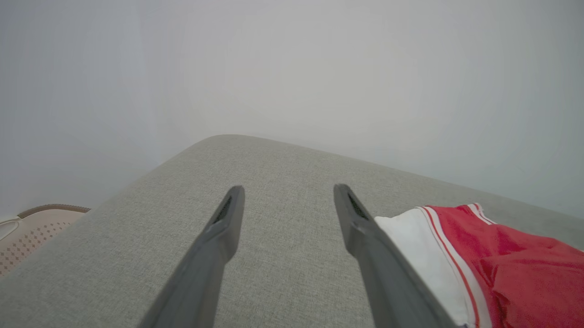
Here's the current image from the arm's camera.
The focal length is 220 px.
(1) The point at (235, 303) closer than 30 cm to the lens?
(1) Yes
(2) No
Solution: 1
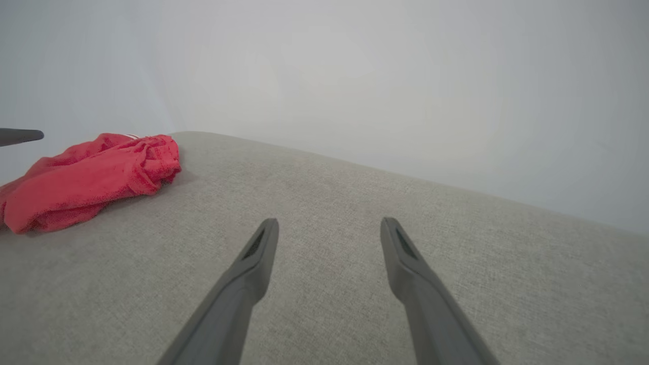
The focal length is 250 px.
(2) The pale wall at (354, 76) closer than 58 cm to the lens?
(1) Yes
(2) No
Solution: 1
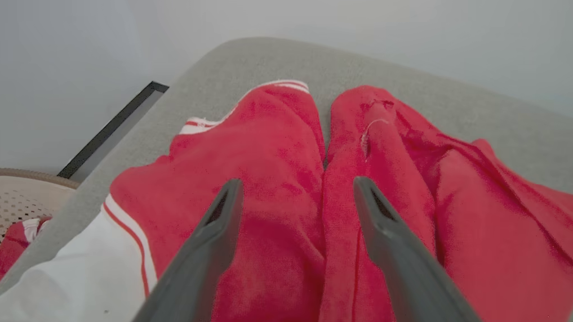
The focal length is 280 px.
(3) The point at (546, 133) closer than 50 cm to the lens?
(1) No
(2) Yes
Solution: 2
